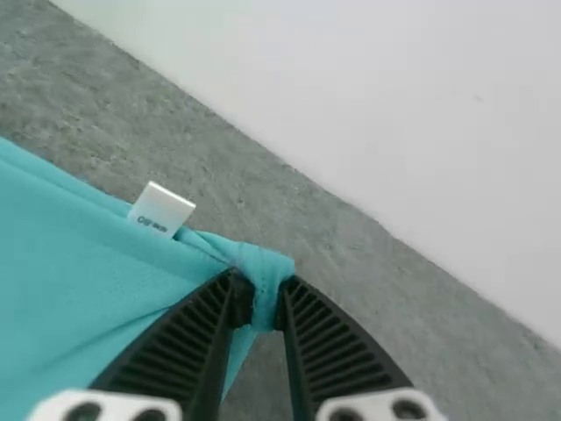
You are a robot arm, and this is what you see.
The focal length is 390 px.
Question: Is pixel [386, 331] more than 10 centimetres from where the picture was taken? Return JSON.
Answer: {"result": true}

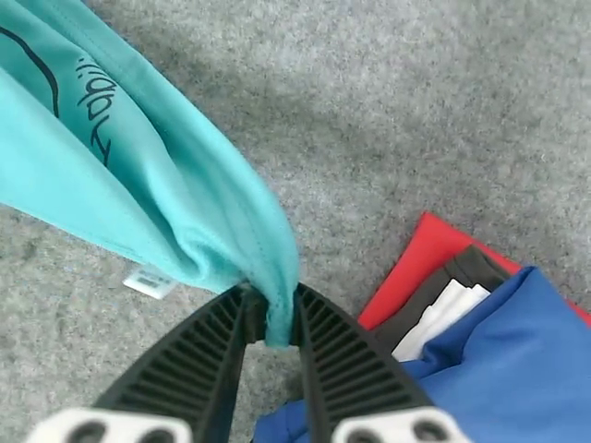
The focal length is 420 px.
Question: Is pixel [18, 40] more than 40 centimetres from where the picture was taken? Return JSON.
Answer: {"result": false}

